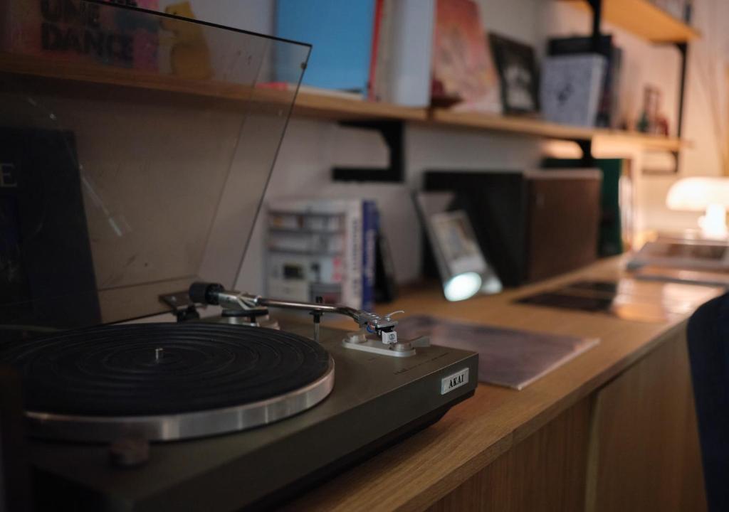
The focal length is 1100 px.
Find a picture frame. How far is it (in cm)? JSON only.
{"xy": [454, 247], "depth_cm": 253.3}
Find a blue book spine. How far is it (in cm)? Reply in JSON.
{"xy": [368, 252], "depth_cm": 225.3}
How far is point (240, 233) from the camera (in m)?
1.959
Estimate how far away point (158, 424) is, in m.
1.333
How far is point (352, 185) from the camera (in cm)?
247.7
